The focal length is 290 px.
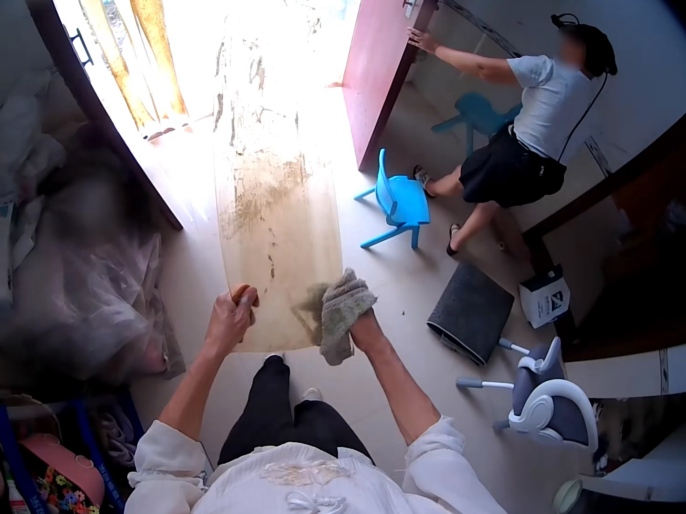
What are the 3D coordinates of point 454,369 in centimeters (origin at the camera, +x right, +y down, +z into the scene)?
(67.6, 65.5, 152.0)

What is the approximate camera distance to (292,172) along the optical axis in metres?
0.450

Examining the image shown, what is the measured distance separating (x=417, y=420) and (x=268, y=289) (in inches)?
12.27

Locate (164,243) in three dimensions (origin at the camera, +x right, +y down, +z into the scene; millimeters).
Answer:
(-969, -86, 1355)

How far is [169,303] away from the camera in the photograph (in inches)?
51.69

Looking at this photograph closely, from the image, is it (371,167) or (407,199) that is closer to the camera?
(407,199)

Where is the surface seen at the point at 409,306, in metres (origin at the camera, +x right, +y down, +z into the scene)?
(0.378, 0.274, 1.571)

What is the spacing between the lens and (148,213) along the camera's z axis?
1.292 m

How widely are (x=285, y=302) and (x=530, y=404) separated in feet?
3.861

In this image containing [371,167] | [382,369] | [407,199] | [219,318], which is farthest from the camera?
[371,167]

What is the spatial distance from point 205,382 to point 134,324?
36.11 inches

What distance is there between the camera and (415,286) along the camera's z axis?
161.2 centimetres

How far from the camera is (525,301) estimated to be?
1.579 meters

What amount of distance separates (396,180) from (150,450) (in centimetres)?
151.1

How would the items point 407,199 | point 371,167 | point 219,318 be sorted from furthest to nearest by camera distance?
1. point 371,167
2. point 407,199
3. point 219,318

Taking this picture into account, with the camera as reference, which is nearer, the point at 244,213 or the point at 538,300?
the point at 244,213

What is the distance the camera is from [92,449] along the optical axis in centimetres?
61.3

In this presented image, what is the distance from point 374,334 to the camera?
44.0 centimetres

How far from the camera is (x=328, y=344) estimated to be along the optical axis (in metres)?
0.438

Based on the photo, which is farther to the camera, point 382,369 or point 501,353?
point 501,353

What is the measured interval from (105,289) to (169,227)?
22.36 inches

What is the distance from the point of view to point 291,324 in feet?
1.426

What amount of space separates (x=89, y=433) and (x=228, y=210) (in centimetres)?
121.7
